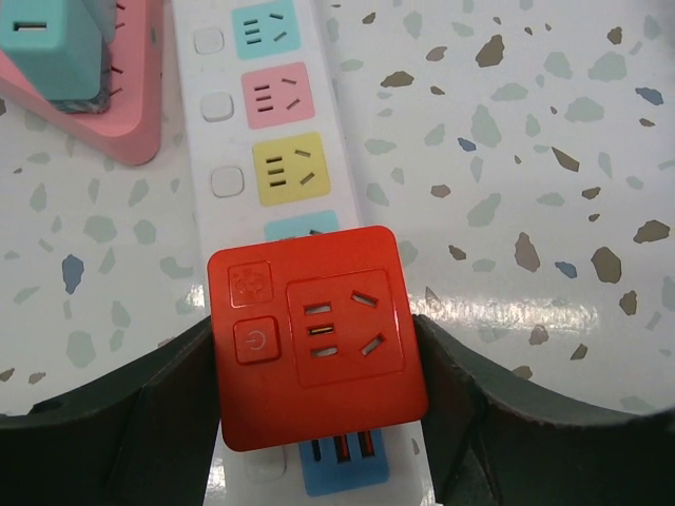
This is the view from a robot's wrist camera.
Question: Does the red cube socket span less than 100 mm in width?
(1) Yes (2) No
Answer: 1

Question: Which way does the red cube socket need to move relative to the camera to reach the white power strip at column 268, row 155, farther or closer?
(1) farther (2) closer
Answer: 1

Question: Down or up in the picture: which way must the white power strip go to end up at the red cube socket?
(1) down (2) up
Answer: 1

